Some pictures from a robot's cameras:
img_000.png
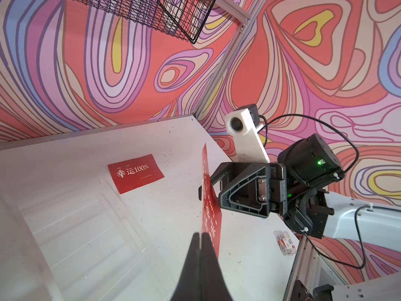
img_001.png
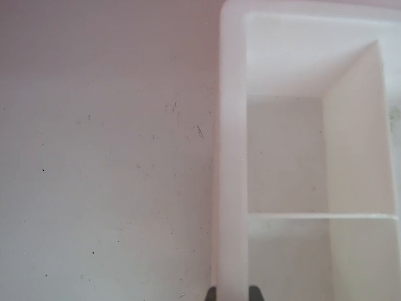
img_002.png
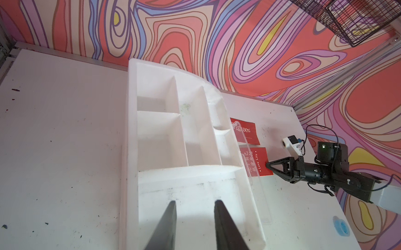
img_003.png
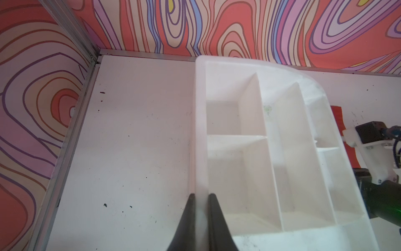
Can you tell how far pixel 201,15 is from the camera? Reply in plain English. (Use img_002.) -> 0.442 m, roughly.
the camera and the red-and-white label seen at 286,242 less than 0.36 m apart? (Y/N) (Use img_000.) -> N.
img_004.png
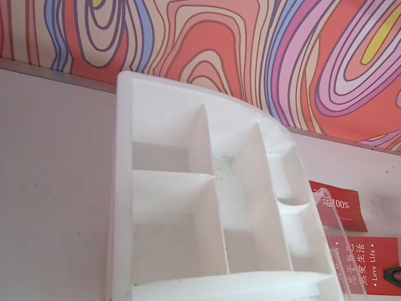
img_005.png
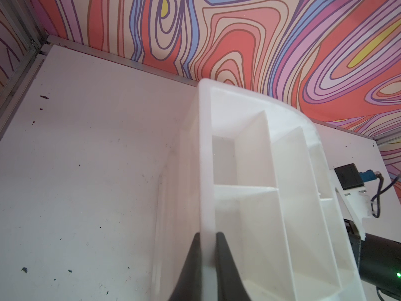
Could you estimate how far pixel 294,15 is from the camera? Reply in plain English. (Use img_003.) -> 0.379 m, roughly.
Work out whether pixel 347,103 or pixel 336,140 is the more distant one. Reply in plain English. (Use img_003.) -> That's pixel 347,103.
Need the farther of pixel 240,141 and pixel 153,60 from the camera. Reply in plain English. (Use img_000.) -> Pixel 153,60 is more distant.
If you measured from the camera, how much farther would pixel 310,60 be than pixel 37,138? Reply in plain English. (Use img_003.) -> 0.192 m behind.
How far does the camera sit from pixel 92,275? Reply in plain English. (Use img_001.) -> About 0.325 m from the camera.
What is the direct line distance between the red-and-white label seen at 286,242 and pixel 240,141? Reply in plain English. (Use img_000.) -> About 0.552 m, straight-line.
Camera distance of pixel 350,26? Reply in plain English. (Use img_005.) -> Maybe 0.346 m.
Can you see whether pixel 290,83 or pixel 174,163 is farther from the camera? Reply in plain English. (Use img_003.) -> Pixel 174,163 is the farther one.
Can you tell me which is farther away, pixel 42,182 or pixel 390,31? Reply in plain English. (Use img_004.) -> Pixel 390,31 lies farther out.
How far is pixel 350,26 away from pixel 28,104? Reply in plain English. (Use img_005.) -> Looks like 0.664 m.
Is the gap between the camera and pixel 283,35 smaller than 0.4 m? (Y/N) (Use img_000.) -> N.
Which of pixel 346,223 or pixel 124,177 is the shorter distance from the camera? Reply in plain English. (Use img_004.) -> I'd say pixel 124,177.
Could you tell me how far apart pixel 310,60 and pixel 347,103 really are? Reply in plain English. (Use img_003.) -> Roughly 0.182 m.
